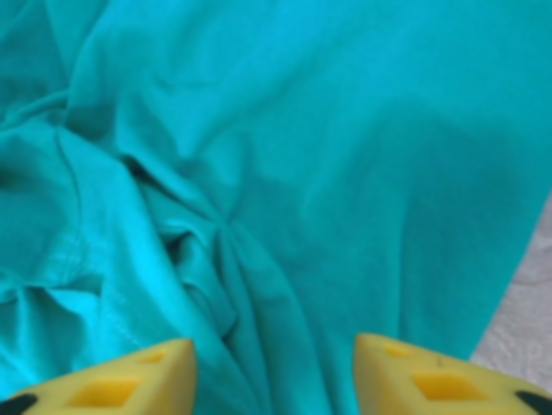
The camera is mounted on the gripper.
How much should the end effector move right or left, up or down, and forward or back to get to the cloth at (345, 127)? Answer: The fingertips need to go 1 inch right, 2 inches up and 2 inches forward.
